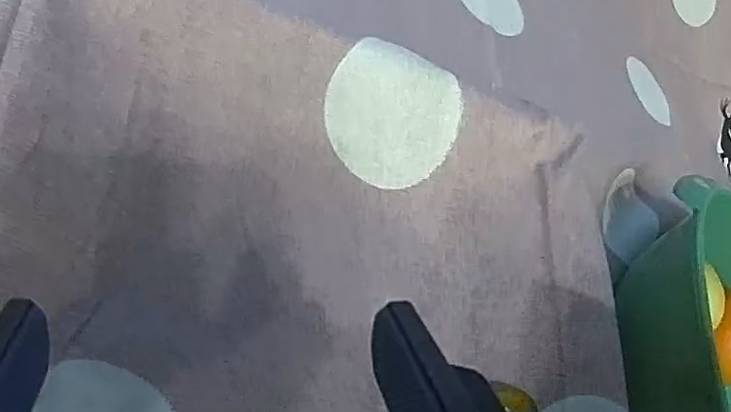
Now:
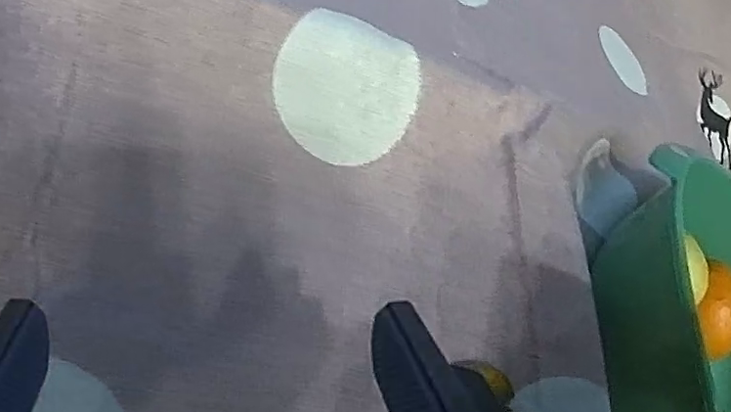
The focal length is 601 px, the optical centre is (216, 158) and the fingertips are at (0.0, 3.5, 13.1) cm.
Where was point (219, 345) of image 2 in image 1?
[270, 358]
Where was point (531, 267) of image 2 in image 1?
[560, 291]
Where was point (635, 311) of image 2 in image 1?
[656, 336]
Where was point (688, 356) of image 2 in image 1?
[704, 380]
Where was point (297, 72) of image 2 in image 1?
[347, 99]
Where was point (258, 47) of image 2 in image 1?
[312, 73]
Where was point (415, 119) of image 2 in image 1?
[456, 147]
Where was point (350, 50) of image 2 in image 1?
[398, 78]
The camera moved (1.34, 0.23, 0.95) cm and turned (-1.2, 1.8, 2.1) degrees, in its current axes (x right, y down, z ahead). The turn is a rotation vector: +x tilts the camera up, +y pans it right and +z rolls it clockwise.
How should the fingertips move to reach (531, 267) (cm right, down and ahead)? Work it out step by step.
In image 1: (560, 291)
Lens distortion: too large to triangulate
Depth ≈ 22.7 cm
Right of the camera ≈ 13.3 cm
Down from the camera ≈ 4.6 cm
From the fingertips = (right, down, depth) − fingertips = (13.3, 4.6, 22.7) − (0.0, 3.5, 13.1) = (13.3, 1.1, 9.6) cm
Would closing now pinch that exact spot? no
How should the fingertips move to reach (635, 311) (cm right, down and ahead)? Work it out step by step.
In image 1: (656, 336)
Lens distortion: too large to triangulate
Depth ≈ 20.7 cm
Right of the camera ≈ 18.1 cm
Down from the camera ≈ 6.6 cm
From the fingertips = (right, down, depth) − fingertips = (18.1, 6.6, 20.7) − (0.0, 3.5, 13.1) = (18.1, 3.1, 7.6) cm
Would closing now pinch that exact spot? no
